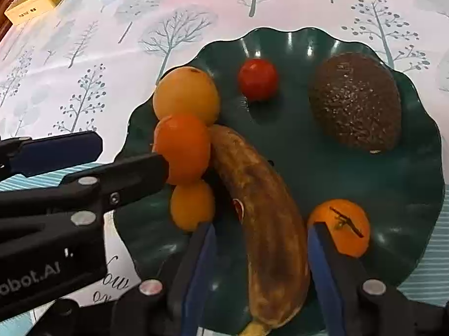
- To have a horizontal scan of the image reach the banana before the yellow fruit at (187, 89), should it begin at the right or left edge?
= right
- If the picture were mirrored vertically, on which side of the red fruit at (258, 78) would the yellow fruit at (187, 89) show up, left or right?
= left
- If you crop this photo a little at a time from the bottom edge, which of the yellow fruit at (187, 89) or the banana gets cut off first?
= the banana
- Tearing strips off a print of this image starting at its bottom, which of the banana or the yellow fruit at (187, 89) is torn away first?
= the banana
